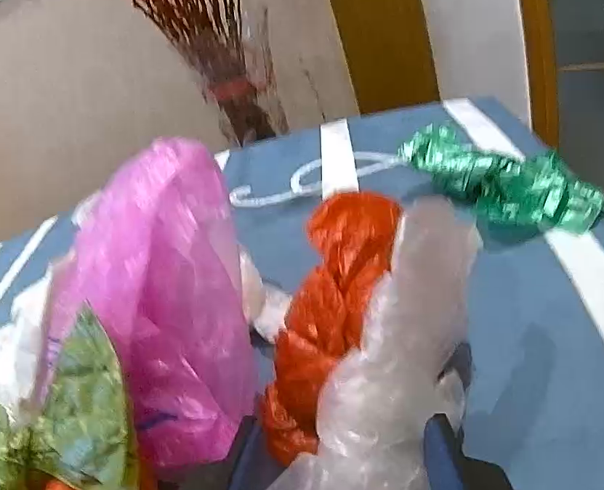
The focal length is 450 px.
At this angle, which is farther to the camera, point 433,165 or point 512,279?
point 433,165

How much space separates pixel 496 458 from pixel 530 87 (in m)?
0.88

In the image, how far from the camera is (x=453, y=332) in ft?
0.45

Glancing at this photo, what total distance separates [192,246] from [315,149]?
29.3 centimetres

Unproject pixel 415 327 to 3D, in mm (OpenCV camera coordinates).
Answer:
(33, 24, 127)

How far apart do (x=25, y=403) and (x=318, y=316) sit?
0.584 ft

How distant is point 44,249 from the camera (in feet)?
1.52

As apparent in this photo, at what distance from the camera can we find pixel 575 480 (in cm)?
11.9

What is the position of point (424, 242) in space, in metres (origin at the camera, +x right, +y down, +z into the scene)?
(0.038, -0.001, 0.137)

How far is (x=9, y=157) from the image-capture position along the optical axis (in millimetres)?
919

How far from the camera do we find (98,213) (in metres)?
0.18

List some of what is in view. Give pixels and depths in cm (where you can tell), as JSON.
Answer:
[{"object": "clear plastic bag", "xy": [371, 470]}, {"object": "twisted orange bag", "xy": [334, 311], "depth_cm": 16.5}, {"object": "green foil wrapper", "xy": [509, 187], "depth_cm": 25.7}]

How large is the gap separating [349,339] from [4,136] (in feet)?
3.56

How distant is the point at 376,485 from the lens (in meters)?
0.10

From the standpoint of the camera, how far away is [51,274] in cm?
20.5

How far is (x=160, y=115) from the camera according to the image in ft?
2.89

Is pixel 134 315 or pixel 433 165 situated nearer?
pixel 134 315

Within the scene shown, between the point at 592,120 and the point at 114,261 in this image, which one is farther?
the point at 592,120
